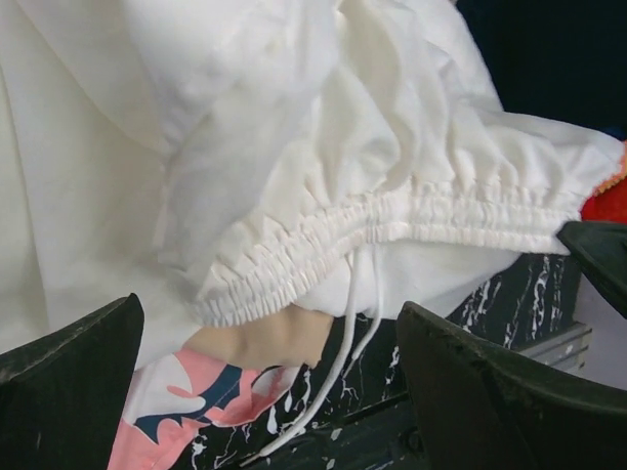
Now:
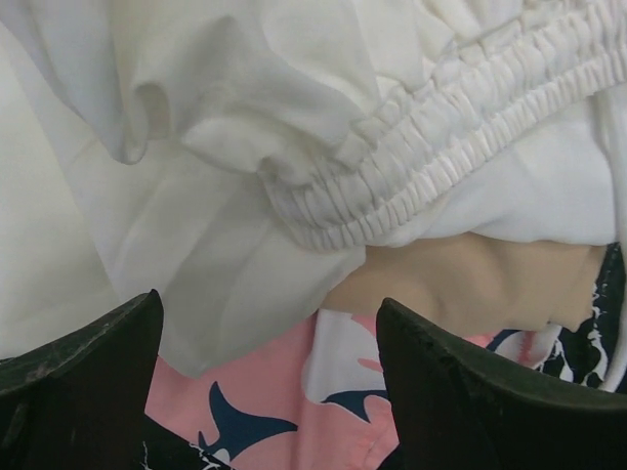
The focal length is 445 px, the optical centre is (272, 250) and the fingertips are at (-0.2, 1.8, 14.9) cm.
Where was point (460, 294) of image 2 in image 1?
[261, 339]
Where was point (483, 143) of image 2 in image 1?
[322, 266]
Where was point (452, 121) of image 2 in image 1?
[308, 251]
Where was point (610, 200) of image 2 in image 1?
[347, 292]
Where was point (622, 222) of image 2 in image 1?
[350, 304]
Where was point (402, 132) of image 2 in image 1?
[278, 256]
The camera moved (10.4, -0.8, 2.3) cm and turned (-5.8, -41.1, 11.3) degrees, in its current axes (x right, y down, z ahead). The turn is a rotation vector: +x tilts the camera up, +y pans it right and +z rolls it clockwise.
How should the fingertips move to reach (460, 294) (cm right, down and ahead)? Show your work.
In image 1: (261, 339)
Lens distortion: small
Corrected for the turn = (261, 339) rotated by (5.8, 41.1, -11.3) degrees = (657, 273)
Disparity in x = 657 − 460 = 197 px
Pixels from centre = 657 − 272 = 385 px
Depth = (focal length × move right − pixels from centre × move ahead) / disparity = (445 × 10.4 − 385 × 2.3) / 197 = (4628 − 885.5) / 197 = 3742.5 / 197 = 19.0 cm
Right of the camera = (x − centre x) × depth / focal length = (460 − 272) × 19.0 / 445 = 8.0 cm
Down from the camera = (y − centre y) × depth / focal length = (294 − 250) × 19.0 / 445 = 1.9 cm
Offset = (right, down, depth) − fingertips = (8.0, 1.9, 19.0) − (-0.2, 1.8, 14.9) = (8.2, 0.1, 4.1) cm
Would closing now pinch that exact spot? no
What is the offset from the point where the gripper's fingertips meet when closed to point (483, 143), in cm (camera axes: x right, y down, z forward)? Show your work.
In image 1: (322, 266)
Lens distortion: small
Corrected for the turn = (322, 266) rotated by (5.8, 41.1, -11.3) degrees = (754, 157)
Disparity in x = 754 − 483 = 271 px
Pixels from centre = 754 − 272 = 482 px
Depth = (focal length × move right − pixels from centre × move ahead) / disparity = (445 × 10.4 − 482 × 2.3) / 271 = (4628 − 1108.6) / 271 = 3519.4 / 271 = 13.0 cm
Right of the camera = (x − centre x) × depth / focal length = (483 − 272) × 13.0 / 445 = 6.2 cm
Down from the camera = (y − centre y) × depth / focal length = (143 − 250) × 13.0 / 445 = -3.1 cm
Offset = (right, down, depth) − fingertips = (6.2, -3.1, 13.0) − (-0.2, 1.8, 14.9) = (6.4, -4.9, -1.9) cm
Would closing now pinch that exact spot? no
